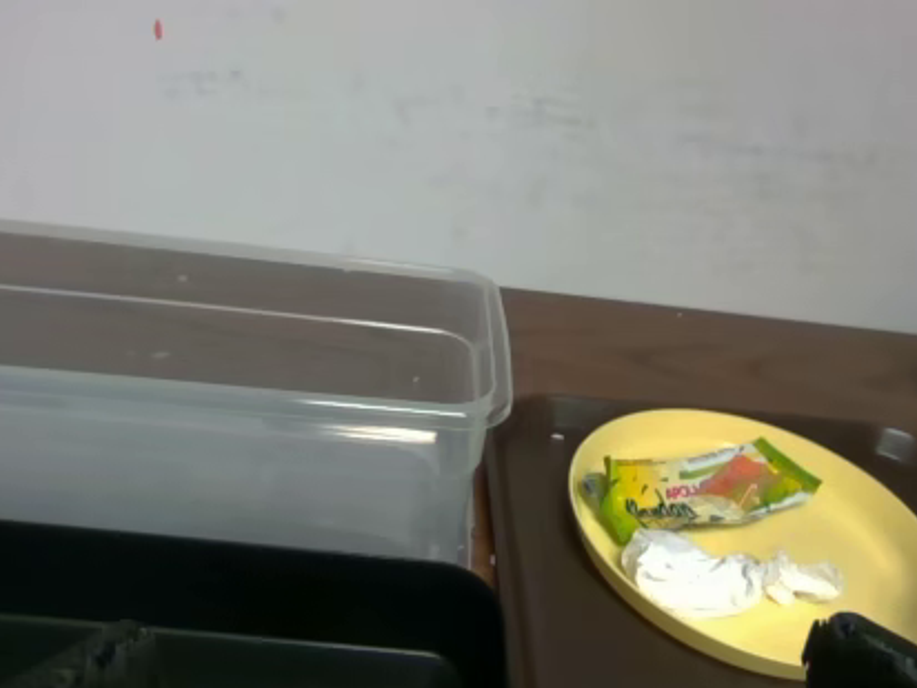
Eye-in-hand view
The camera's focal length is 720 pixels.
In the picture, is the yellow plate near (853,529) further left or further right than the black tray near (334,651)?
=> right
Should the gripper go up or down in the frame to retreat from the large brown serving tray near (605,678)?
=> up
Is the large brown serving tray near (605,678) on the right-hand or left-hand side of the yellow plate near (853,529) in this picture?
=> left
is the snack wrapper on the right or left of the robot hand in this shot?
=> right
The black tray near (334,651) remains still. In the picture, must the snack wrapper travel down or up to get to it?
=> down
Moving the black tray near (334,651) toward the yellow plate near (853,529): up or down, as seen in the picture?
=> up
